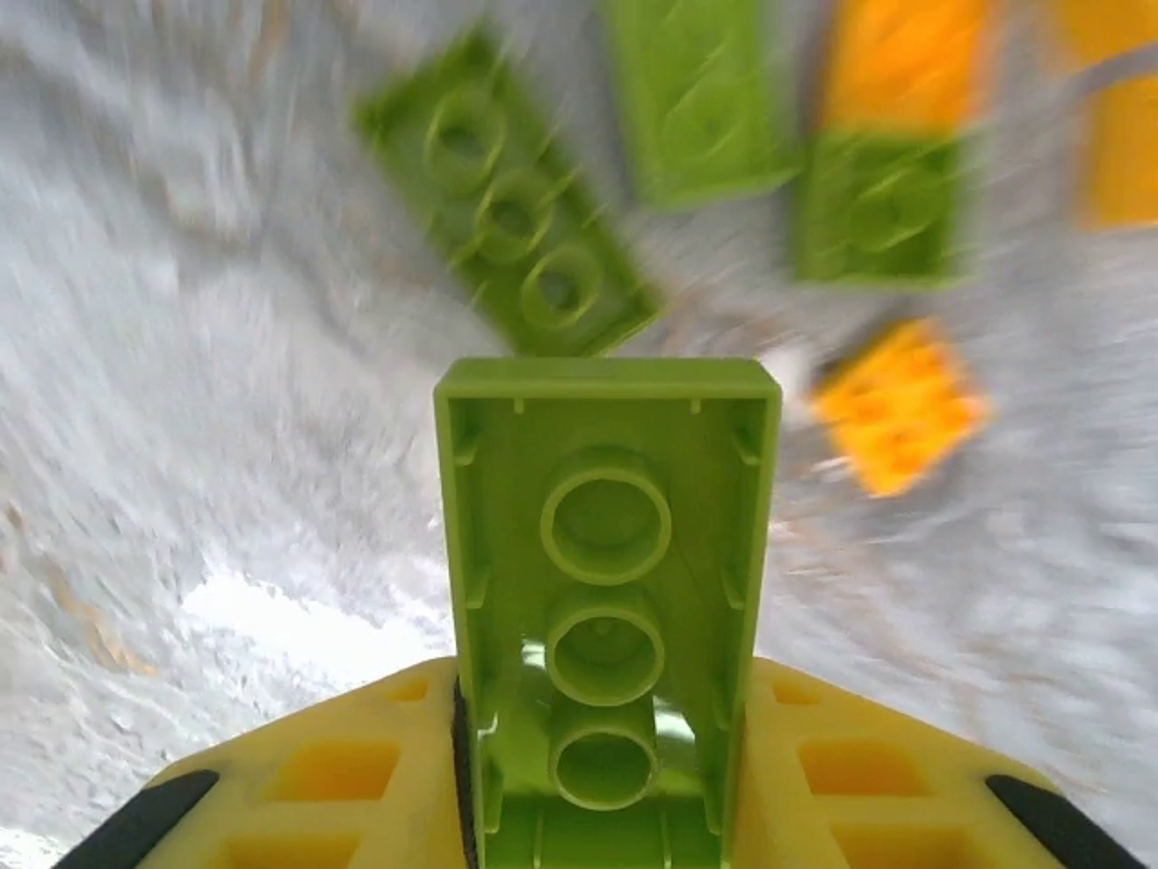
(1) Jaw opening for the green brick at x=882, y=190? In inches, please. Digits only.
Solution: 1.3
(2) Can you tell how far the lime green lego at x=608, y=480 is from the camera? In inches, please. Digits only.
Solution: 3.0
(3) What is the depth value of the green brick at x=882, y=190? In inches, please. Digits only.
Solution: 5.8
